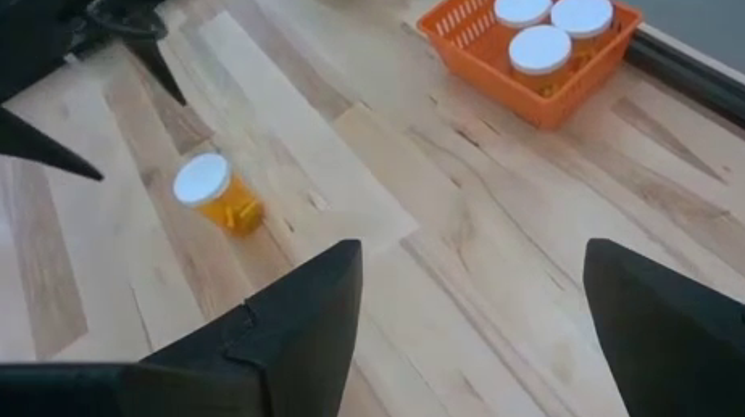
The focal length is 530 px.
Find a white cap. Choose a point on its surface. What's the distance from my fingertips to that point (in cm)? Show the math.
Where the fingertips would meet: at (474, 258), depth ≈ 10.9 cm
White cap: at (581, 12), depth ≈ 39.5 cm
Forward = object depth − fingertip depth = 39.5 − 10.9 = 28.6 cm
Right of the fingertips ≈ 10.8 cm
Down from the fingertips ≈ -13.7 cm
Total distance = √(forward² + right² + down²) = √(28.6² + 10.8² + (-13.7)²) = 33.5 cm
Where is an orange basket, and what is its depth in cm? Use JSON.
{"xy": [452, 28], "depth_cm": 47.3}
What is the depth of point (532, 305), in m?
0.35
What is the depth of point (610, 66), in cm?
41.4
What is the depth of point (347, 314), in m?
0.09
